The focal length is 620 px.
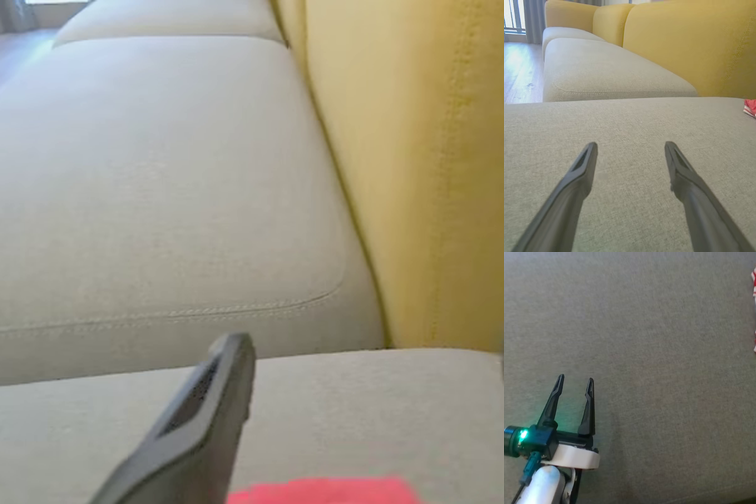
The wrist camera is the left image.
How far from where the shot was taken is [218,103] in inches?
38.30

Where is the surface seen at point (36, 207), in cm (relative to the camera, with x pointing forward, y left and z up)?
(67.3, 21.2, 4.3)

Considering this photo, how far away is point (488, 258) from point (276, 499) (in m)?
0.309

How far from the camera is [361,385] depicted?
395 mm

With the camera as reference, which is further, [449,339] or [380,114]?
[380,114]

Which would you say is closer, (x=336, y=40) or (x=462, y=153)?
(x=462, y=153)

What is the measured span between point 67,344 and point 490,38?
0.401 metres

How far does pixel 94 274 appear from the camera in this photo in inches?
22.49

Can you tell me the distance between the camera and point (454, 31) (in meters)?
0.415

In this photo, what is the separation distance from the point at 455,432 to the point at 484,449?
0.79 inches

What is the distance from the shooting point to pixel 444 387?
38.9cm

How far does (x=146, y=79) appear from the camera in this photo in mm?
1090

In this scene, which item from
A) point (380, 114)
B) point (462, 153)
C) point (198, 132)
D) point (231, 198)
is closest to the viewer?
point (462, 153)

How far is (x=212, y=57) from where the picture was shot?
1246 millimetres

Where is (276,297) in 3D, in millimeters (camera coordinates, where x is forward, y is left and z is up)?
(549, -22, -41)

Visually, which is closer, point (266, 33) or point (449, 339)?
point (449, 339)

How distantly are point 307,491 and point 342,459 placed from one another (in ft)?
0.352

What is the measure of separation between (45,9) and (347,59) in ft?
10.316

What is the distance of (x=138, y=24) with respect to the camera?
1.576m

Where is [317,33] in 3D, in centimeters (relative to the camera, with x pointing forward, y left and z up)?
(114.6, -12.1, 39.5)

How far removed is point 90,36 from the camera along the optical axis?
61.01 inches

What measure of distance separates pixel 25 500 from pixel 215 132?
0.606 m

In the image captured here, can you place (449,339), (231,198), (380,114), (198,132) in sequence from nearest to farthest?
(449,339)
(380,114)
(231,198)
(198,132)
